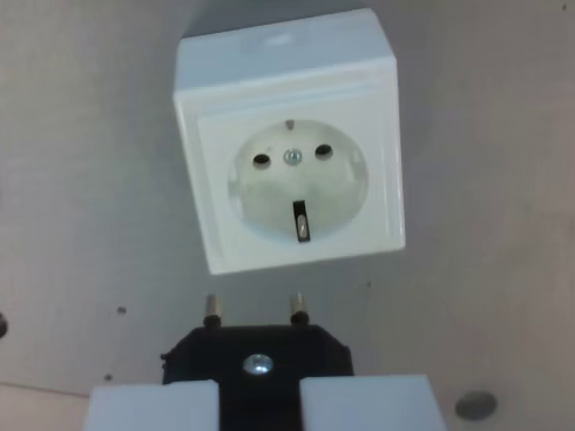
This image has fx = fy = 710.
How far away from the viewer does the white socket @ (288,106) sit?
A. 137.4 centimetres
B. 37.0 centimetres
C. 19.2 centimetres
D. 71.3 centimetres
C.
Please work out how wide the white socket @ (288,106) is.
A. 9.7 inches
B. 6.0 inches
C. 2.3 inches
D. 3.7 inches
C.
